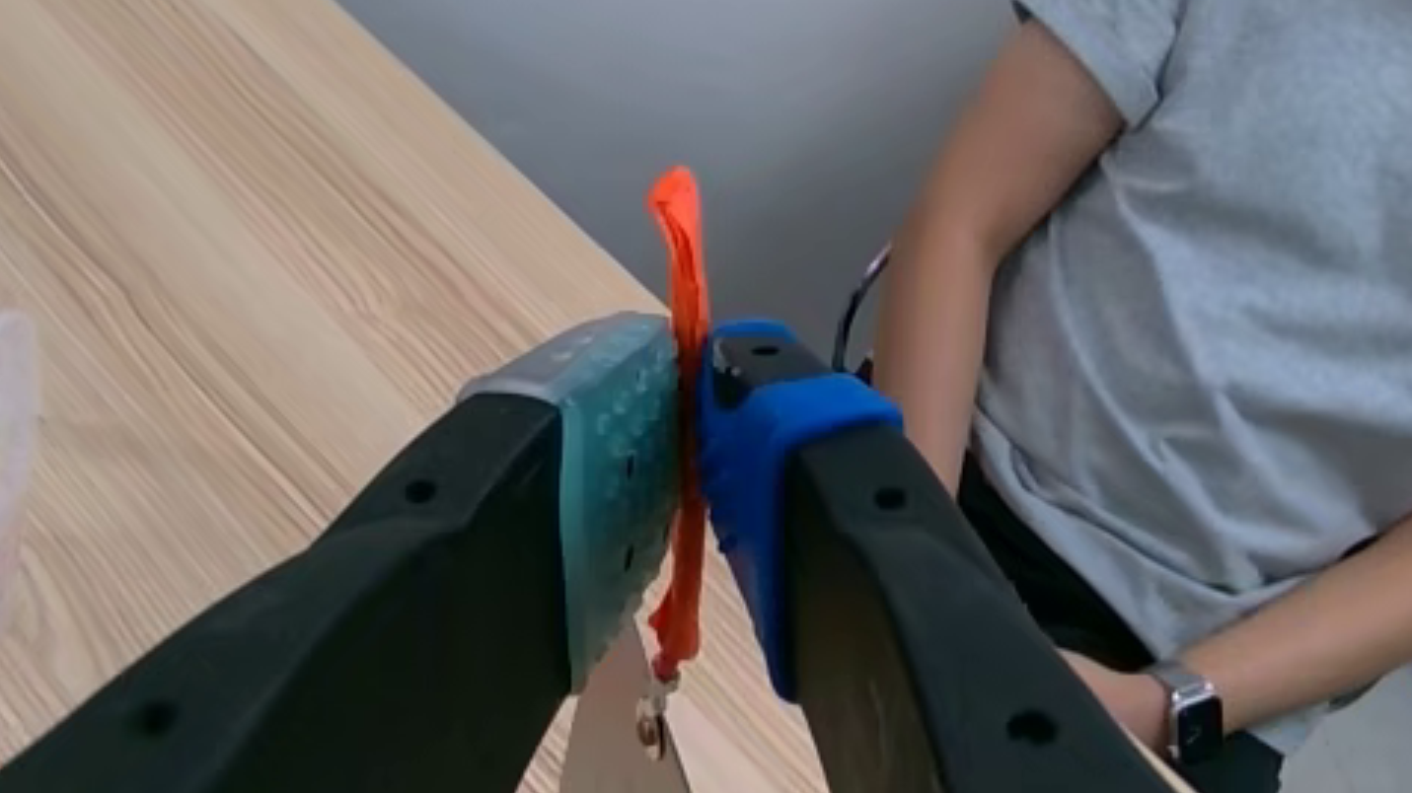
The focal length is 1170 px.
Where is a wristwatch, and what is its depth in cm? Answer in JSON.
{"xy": [1194, 714], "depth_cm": 70.5}
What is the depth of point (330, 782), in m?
0.071
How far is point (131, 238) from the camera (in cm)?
53.3
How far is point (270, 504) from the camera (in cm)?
46.6
